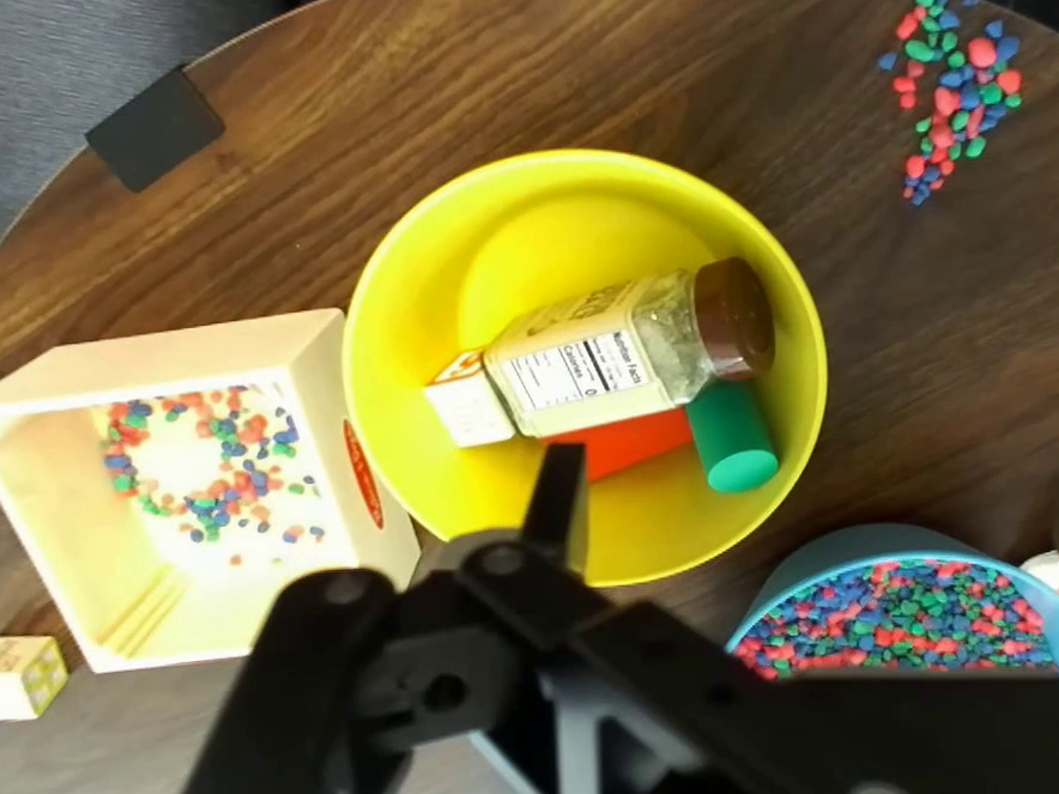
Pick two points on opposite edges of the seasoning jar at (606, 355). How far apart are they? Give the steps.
Physical size ≈ 11.0 cm
Edges: (496, 385), (770, 313)
Size in pixels = √((770 − 496)² + (385 − 313)²) = 283 px
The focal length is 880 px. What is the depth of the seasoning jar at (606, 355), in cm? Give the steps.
Depth = focal length × physical size / size in pixels = 880 × 11.0 / 283 = 34.2 cm
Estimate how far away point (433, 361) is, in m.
0.363
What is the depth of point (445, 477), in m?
0.363
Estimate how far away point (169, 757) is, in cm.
48.5
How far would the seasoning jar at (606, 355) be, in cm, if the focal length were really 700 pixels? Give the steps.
Depth = focal length × physical size / size in pixels = 700 × 11.0 / 283 = 27.2 cm
